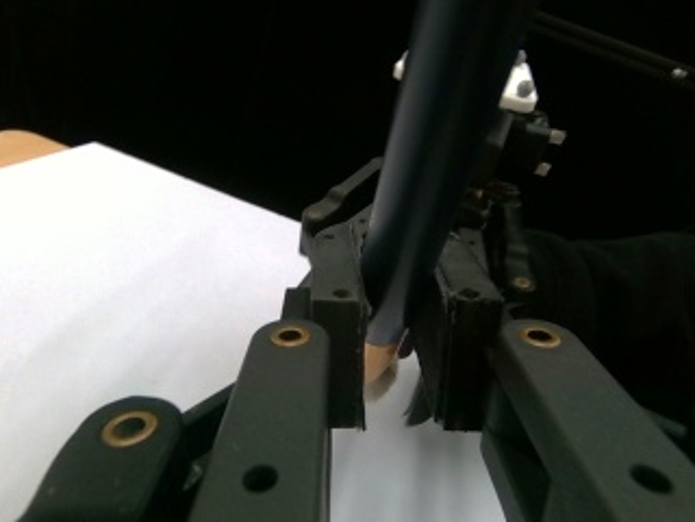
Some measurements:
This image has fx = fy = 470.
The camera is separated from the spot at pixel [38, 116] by 126 centimetres.
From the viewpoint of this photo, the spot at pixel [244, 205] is 55 centimetres away.
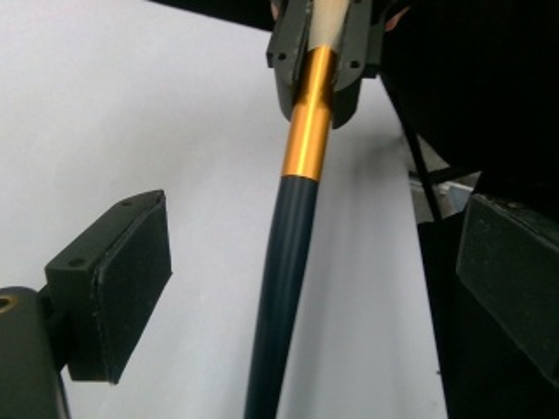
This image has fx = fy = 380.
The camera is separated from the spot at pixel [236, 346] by 21 centimetres.
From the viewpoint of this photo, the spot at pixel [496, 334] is 25 centimetres away.
